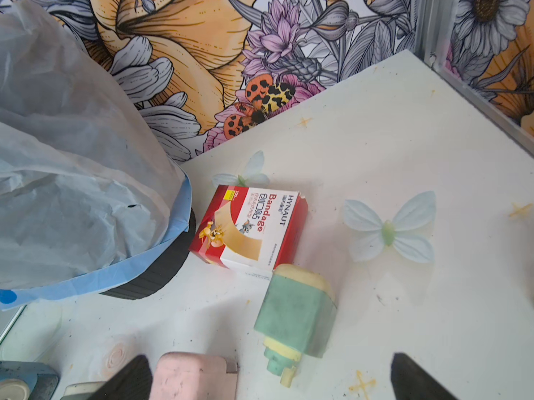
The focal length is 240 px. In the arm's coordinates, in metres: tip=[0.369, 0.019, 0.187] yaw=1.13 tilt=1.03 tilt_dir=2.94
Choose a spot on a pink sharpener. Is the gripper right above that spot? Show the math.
Pink sharpener: at (191, 393)
Spot straight below the gripper: (337, 372)
Error right in the image: about -0.112 m
Error up in the image: about -0.015 m
Image right, in the arm's axes = (cos(yaw), sin(yaw)) = (cos(1.13), sin(1.13)) = (0.427, 0.904)
Image up, in the arm's axes = (-sin(yaw), cos(yaw)) = (-0.904, 0.427)
Move = error right * image right + error up * image up = -0.112 * (0.427, 0.904) + (-0.015) * (-0.904, 0.427) = (-0.034, -0.108) m
Goal = tip + move = (0.369, 0.019) + (-0.034, -0.108) = (0.335, -0.089) m
Length of the move = sqrt((-0.034)^2 + (-0.108)^2) = 0.113 m
Lined up (within 0.02 m)? 0.113 >= 0.02, so no
